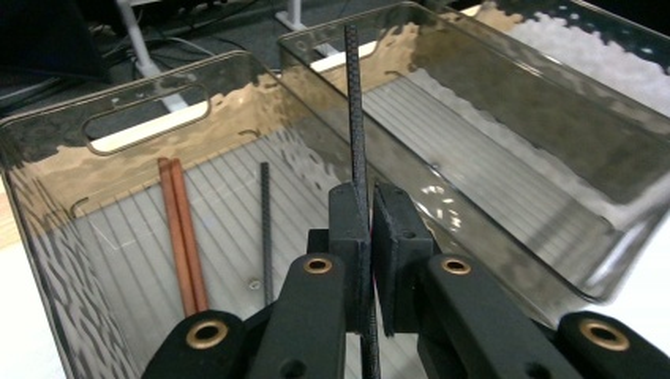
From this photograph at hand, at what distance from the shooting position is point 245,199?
0.25 metres

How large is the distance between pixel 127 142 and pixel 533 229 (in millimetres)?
304

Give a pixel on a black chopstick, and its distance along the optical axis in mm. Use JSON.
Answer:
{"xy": [354, 119], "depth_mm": 122}

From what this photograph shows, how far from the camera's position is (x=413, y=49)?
0.36m

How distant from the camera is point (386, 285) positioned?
0.268 ft

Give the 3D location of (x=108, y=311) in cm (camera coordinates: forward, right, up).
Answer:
(19.3, -12.9, -6.9)

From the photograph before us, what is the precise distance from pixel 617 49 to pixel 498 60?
179 mm

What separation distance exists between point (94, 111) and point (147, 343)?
0.462 ft

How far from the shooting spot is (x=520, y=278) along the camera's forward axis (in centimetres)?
17.0

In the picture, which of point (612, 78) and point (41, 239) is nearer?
point (41, 239)

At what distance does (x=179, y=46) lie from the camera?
4.973ft

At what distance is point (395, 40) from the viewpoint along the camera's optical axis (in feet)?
1.14

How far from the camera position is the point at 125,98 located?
0.21 meters

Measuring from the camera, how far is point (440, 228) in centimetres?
16.9

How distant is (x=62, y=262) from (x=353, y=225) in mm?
159

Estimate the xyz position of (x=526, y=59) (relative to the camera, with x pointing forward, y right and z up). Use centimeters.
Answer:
(28.1, 15.8, 10.7)

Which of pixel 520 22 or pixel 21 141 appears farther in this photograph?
pixel 520 22
